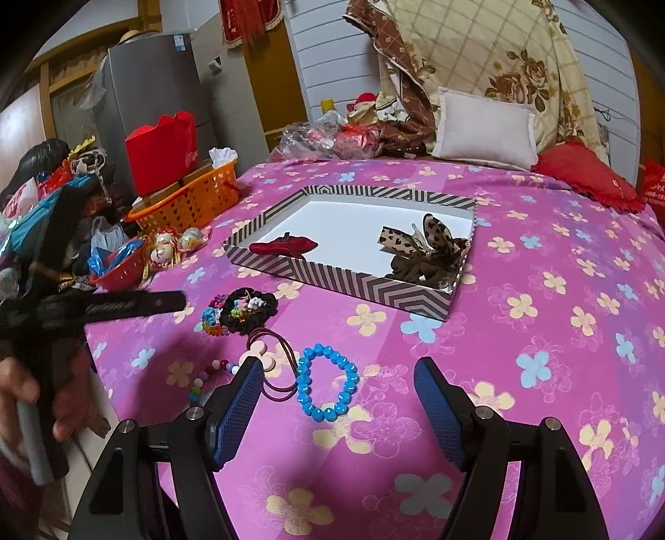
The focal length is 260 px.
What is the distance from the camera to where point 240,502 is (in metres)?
0.130

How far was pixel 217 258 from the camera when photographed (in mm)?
406

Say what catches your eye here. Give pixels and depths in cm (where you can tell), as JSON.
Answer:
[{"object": "blue bead bracelet", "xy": [326, 384]}, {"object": "red bow", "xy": [285, 246], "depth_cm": 29.3}, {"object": "brown hair tie", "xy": [274, 362]}, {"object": "leopard bow", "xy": [428, 243]}, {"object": "striped box", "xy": [333, 281], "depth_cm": 26.8}, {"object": "multicolour bead string", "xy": [204, 380]}]

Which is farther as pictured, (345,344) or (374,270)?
(374,270)

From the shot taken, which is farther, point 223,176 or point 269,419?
point 223,176

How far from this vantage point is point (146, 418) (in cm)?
18.9

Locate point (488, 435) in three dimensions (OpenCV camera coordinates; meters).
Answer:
(0.047, 0.043, 0.060)

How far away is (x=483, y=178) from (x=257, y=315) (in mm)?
507

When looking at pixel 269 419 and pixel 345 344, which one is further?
pixel 345 344

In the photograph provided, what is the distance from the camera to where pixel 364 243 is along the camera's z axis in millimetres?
345

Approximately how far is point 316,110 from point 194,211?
3.221 ft

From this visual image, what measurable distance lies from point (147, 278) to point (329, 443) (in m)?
0.482

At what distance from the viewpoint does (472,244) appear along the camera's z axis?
0.998 feet

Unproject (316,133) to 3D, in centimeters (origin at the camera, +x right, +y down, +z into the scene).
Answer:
(-7.6, -68.0, 92.5)

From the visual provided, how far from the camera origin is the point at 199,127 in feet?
3.466

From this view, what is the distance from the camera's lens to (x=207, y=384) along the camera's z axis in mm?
216

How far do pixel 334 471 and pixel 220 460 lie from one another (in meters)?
0.114

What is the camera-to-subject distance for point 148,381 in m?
0.228
